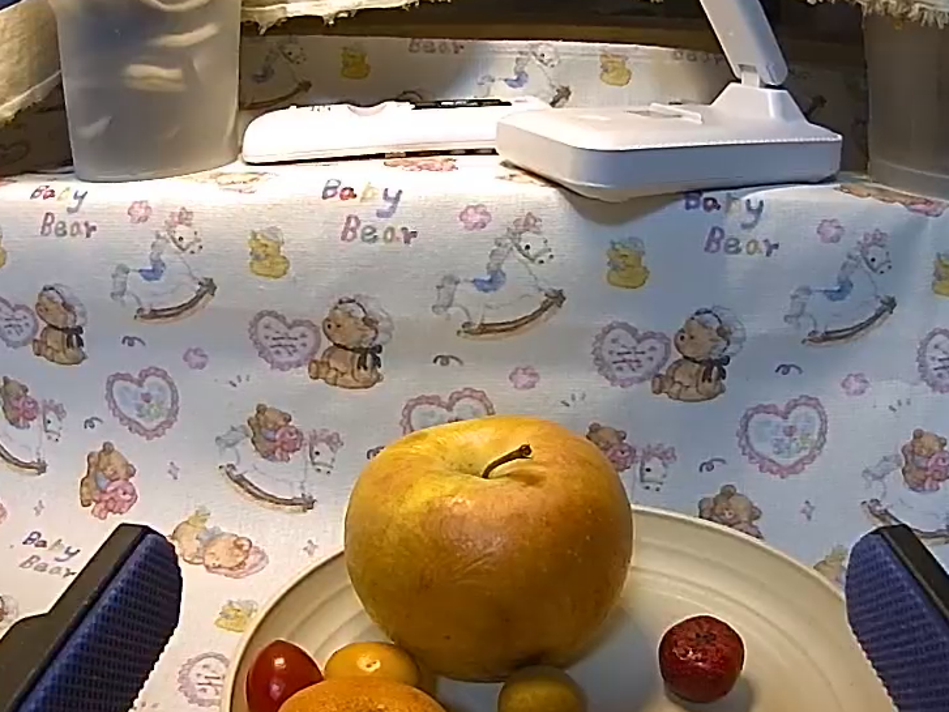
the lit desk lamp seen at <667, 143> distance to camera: 27 centimeters.
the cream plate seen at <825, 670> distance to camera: 23 centimeters.
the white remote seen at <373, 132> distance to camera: 33 centimeters.
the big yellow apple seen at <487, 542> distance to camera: 20 centimeters.
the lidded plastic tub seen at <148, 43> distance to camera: 29 centimeters.
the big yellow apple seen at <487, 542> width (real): 8 centimeters.
